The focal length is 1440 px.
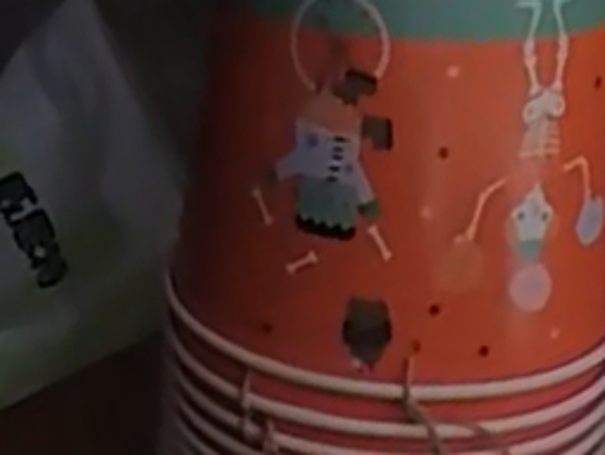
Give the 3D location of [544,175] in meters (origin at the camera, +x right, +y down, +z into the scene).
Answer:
(0.071, -0.015, 0.425)

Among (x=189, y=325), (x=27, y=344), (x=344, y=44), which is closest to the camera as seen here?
(x=344, y=44)

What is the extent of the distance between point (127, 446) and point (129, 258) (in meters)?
0.389

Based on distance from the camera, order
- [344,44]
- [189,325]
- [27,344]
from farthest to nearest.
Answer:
[27,344] → [189,325] → [344,44]

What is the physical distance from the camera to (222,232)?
450 millimetres

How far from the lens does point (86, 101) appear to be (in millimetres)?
950

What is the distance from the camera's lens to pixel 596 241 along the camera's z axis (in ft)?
1.479

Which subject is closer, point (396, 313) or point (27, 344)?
point (396, 313)

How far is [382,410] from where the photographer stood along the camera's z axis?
43.7 centimetres

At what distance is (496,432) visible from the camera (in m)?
0.447

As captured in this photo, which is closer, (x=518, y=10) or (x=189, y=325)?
(x=518, y=10)

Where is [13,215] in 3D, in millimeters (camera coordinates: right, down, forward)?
(-196, -8, 969)

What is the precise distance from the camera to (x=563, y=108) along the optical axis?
42.0 centimetres

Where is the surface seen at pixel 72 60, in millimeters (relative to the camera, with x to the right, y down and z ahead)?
(-149, -108, 929)

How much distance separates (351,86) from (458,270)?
0.064 metres

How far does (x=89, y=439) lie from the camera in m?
0.590

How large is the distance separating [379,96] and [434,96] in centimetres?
1.5

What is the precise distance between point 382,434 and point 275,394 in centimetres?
3.5

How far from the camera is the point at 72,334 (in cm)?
95.4

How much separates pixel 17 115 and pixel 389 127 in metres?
0.587

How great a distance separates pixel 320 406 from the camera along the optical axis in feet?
1.450

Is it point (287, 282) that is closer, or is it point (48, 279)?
point (287, 282)

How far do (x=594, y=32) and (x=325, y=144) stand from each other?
0.283ft
